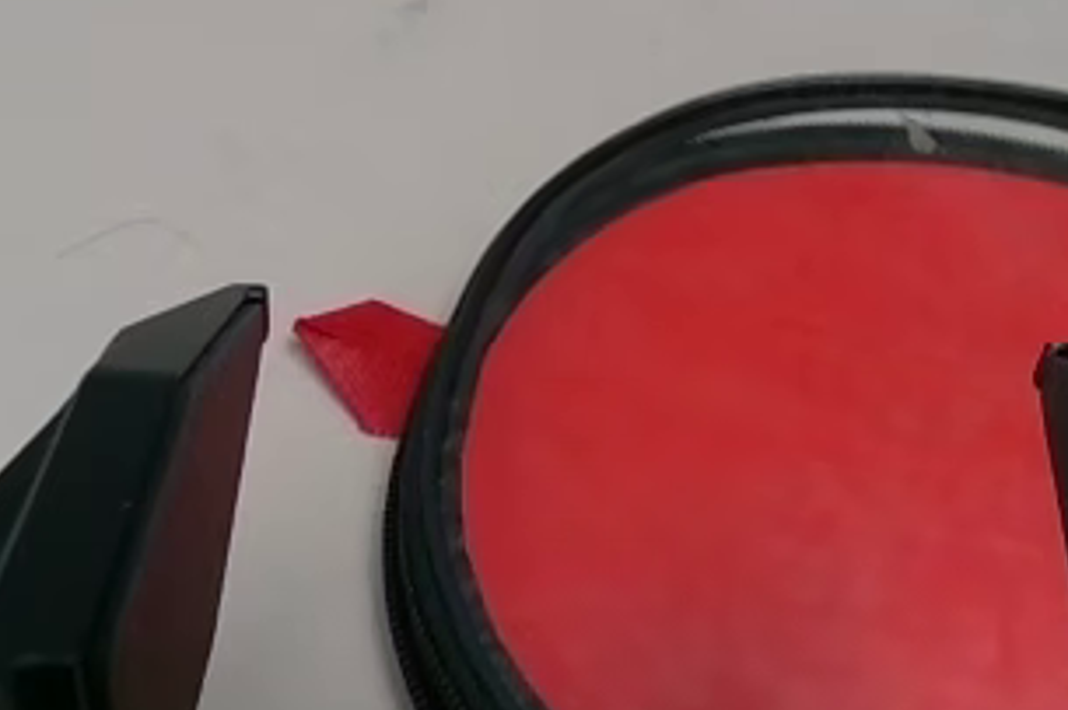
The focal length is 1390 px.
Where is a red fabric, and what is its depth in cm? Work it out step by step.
Pixel: (372, 348)
Opposite edges: (339, 399), (378, 302)
Size in pixels = √((378 − 339)² + (399 − 302)²) = 105 px
Actual size ≈ 2.1 cm
Distance from the camera = focal length × actual size ÷ size in pixels = 1390 × 2.1 ÷ 105 = 27.8 cm
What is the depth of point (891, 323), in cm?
25.7
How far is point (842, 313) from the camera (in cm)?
25.8
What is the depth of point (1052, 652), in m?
0.219
